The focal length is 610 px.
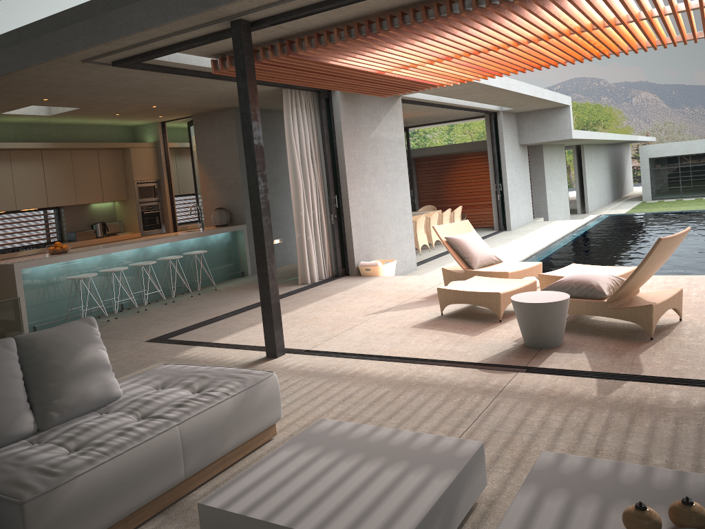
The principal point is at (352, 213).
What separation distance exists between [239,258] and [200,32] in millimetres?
5805

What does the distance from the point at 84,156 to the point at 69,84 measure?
11.9 ft

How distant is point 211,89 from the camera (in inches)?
338

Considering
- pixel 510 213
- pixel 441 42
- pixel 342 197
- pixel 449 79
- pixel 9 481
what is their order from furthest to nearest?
pixel 510 213 → pixel 342 197 → pixel 449 79 → pixel 441 42 → pixel 9 481

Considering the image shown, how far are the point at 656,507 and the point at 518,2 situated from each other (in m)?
3.81

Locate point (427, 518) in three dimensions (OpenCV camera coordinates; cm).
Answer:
(27, 112, 223)

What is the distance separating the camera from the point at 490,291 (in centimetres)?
598

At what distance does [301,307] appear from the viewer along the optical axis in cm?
755

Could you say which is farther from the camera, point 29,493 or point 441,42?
point 441,42

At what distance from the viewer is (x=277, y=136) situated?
11.6 meters

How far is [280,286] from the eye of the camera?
30.2 feet

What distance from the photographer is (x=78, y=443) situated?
9.37 ft

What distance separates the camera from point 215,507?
2427mm

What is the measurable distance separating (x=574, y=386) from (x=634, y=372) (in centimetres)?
53

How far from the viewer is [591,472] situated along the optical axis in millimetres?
2406

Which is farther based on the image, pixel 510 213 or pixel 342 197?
pixel 510 213

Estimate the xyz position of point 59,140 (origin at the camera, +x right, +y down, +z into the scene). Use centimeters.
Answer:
(-512, -127, 1062)

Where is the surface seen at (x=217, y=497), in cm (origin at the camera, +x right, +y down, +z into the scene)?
(-55, 117, 250)

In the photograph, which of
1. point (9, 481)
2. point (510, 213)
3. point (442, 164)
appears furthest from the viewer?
point (442, 164)

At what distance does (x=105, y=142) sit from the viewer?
10.7 metres

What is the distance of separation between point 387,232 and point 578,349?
5.91 metres

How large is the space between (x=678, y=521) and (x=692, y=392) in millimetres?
2021
